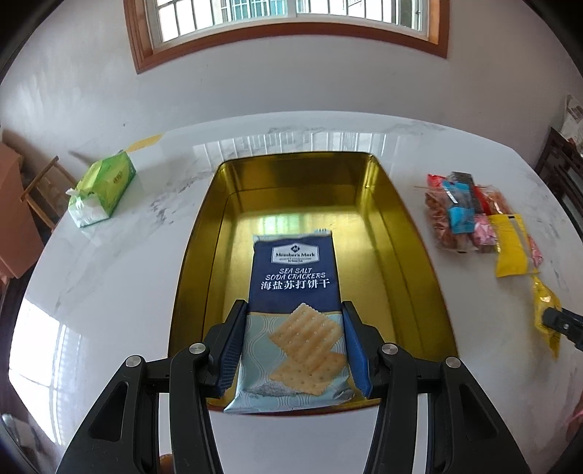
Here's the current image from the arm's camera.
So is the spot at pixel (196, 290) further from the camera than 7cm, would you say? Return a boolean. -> true
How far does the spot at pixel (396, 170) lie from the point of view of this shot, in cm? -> Somewhere near 29.5cm.
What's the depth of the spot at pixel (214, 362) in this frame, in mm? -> The depth is 71mm.
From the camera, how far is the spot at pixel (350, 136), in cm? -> Approximately 36.6cm.
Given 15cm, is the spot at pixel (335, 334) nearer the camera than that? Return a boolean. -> true
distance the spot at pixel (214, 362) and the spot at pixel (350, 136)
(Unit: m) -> Roughly 0.406m in a straight line.
